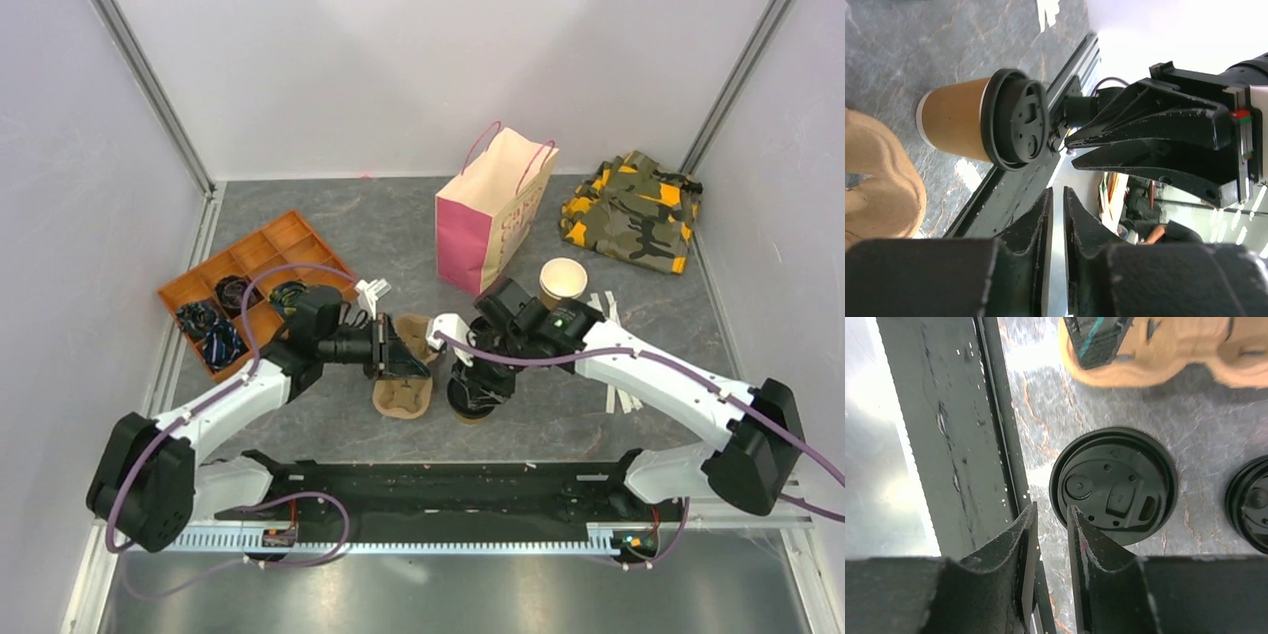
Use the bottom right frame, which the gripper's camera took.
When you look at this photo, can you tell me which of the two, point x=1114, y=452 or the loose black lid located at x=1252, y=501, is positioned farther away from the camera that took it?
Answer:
the loose black lid located at x=1252, y=501
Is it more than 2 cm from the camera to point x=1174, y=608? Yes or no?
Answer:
yes
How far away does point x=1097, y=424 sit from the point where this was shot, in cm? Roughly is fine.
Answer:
27 cm
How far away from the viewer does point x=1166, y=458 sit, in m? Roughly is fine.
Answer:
0.16 m
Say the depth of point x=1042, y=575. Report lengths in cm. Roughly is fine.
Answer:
32 cm
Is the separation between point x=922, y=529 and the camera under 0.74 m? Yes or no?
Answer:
yes
